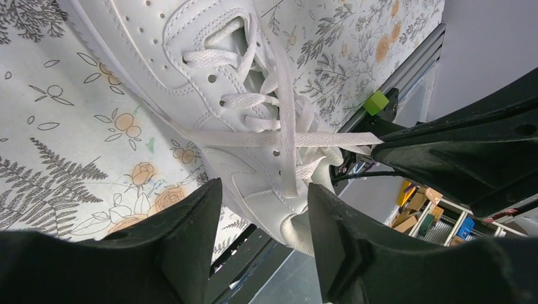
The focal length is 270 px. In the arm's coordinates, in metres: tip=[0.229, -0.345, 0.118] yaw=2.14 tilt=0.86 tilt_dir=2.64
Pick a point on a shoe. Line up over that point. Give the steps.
Shoe: pixel (187, 50)
Going straight down, the gripper lands at: (230, 168)
Error right in the picture ≈ -0.016 m
Error up in the picture ≈ 0.070 m
Picture right, in the arm's axes = (cos(yaw), sin(yaw)) = (cos(2.14), sin(2.14)) = (-0.539, 0.842)
Picture up, in the arm's axes = (-sin(yaw), cos(yaw)) = (-0.842, -0.539)
Move = error right × picture right + error up × picture up = -0.016 × (-0.539, 0.842) + 0.070 × (-0.842, -0.539) = (-0.050, -0.051) m
Target = tip + move = (0.229, -0.345) + (-0.050, -0.051) = (0.179, -0.396) m
Length of the move = √((-0.050)² + (-0.051)²) = 0.071 m
Lined up before the move (within 0.02 m)? 0.071 ≥ 0.02, so no
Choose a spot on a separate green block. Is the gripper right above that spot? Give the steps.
Separate green block: pixel (376, 102)
Going straight down, the gripper lands at: (230, 168)
Error right in the picture ≈ 0.323 m
Error up in the picture ≈ -0.044 m, ignoring height (the point only appears above the landing spot because of the viewpoint)
Picture right, in the arm's axes = (cos(yaw), sin(yaw)) = (cos(2.14), sin(2.14)) = (-0.539, 0.842)
Picture up, in the arm's axes = (-sin(yaw), cos(yaw)) = (-0.842, -0.539)
Move = error right × picture right + error up × picture up = 0.323 × (-0.539, 0.842) + (-0.044) × (-0.842, -0.539) = (-0.137, 0.296) m
Target = tip + move = (0.229, -0.345) + (-0.137, 0.296) = (0.092, -0.049) m
Length of the move = √((-0.137)² + 0.296²) = 0.326 m
Lined up (within 0.02 m)? 0.326 ≥ 0.02, so no
